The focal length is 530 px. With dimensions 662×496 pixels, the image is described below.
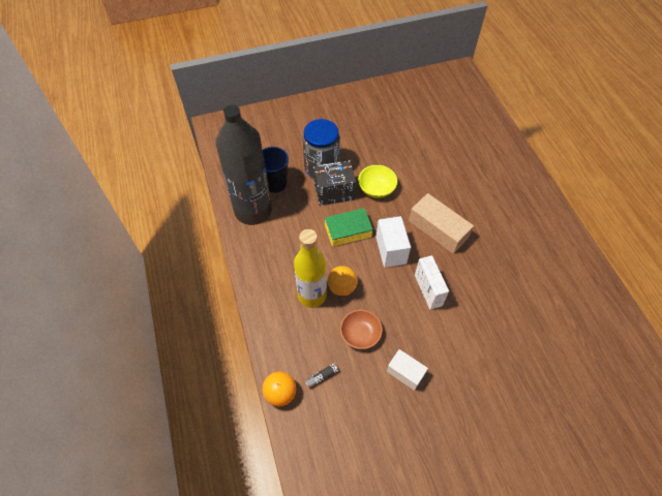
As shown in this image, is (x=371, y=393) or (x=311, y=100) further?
(x=311, y=100)

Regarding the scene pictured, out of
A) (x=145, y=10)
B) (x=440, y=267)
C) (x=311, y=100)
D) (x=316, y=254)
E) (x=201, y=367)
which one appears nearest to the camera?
(x=316, y=254)

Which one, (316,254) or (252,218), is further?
(252,218)

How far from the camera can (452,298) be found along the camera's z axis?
1.108 m

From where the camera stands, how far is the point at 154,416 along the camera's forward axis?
142.6 cm

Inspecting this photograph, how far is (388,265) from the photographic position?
1138 millimetres

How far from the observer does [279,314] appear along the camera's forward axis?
1.088m

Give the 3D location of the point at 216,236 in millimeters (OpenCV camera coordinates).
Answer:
(-414, -43, 1904)

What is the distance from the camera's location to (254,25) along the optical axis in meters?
2.522

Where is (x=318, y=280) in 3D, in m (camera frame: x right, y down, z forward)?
(-0.025, 0.062, 0.999)

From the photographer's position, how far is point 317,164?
1.214 meters

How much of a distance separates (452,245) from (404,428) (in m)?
0.401

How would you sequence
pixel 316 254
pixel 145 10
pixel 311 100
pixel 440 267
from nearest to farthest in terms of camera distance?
pixel 316 254, pixel 440 267, pixel 311 100, pixel 145 10

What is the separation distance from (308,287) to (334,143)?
353mm

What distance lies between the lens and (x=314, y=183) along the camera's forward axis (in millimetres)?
1241

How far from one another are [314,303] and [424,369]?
25.5 centimetres

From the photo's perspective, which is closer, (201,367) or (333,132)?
(333,132)

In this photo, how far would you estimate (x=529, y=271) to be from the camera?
1141 millimetres

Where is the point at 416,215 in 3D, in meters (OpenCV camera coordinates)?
(0.190, -0.072, 1.170)

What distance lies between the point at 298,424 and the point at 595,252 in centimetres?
74.4

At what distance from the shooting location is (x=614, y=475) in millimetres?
929

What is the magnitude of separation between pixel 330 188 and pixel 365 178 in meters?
0.118

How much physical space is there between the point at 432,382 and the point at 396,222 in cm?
33.6
